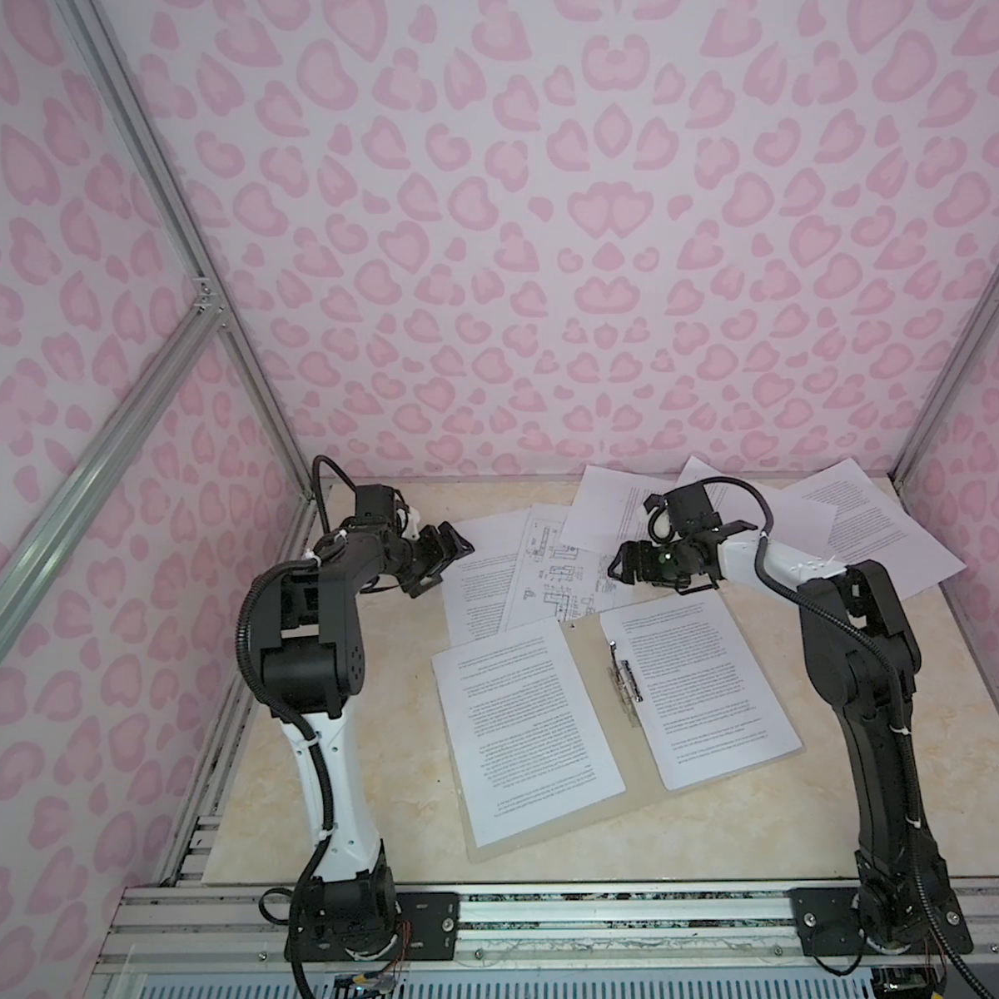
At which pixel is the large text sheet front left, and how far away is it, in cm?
(530, 751), 88.7 cm
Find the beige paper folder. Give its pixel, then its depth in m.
(613, 703), 0.931 m
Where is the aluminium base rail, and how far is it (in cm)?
(579, 938), 74.4 cm
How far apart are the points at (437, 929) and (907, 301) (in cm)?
111.5
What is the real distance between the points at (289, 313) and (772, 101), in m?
0.760
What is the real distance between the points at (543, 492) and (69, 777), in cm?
80.8
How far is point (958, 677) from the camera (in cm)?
96.7
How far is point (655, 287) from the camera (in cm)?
97.6
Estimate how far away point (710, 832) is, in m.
0.822
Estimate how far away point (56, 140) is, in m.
0.685
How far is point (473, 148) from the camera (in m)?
0.834
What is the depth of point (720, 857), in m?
0.804
